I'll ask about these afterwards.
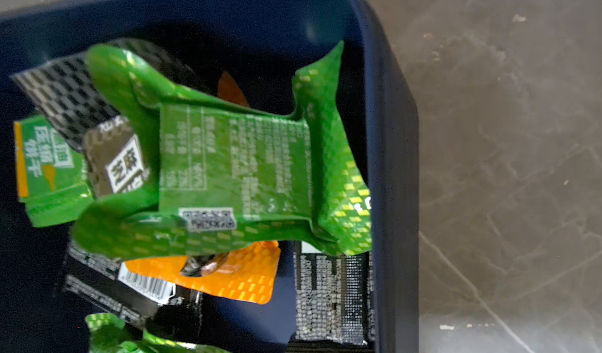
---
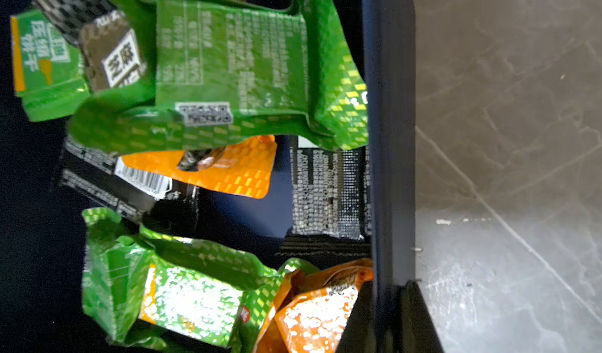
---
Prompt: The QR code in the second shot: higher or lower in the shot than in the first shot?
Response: Higher

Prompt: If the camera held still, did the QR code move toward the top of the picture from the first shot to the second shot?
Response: Yes

